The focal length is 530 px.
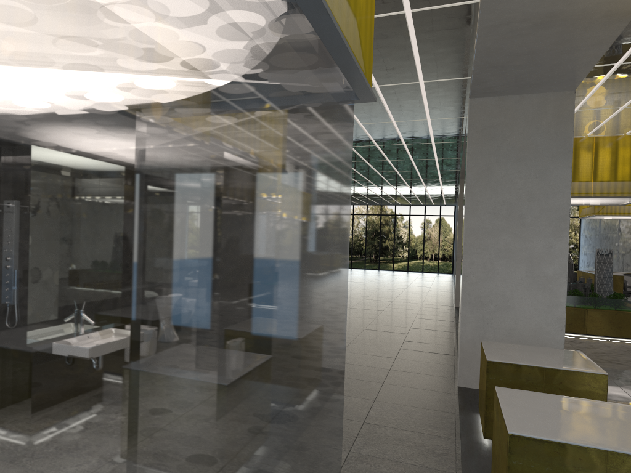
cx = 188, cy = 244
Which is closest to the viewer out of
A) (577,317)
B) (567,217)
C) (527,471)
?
(527,471)

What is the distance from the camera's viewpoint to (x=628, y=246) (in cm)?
2973

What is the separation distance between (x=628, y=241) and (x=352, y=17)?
116 feet

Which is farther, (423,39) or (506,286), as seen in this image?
(506,286)

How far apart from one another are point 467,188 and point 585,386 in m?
4.32

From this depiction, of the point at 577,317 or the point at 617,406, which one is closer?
the point at 617,406

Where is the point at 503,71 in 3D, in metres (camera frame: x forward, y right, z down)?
(8.14, 4.89, -2.68)

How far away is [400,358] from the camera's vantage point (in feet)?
39.3

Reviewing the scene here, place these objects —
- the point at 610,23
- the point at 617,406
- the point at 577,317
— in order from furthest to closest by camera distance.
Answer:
the point at 577,317 → the point at 610,23 → the point at 617,406

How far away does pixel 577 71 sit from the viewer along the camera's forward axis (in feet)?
26.3

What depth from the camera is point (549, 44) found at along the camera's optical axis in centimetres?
699

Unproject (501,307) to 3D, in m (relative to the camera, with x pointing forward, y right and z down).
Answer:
(9.52, 5.68, 1.14)

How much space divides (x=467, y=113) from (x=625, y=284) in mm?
21343

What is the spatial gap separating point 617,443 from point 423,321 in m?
14.3

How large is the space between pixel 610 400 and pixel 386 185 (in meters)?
22.7

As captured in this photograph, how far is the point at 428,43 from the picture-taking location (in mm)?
8523

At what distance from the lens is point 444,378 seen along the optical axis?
10.4m

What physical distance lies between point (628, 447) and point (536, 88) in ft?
23.0

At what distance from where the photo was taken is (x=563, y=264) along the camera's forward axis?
910 centimetres

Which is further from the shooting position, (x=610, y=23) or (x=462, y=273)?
(x=462, y=273)

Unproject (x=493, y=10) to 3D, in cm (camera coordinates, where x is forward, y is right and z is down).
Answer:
(603, 352, -269)

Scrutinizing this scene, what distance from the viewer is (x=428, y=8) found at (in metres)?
7.29

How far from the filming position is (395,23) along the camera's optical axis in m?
7.79
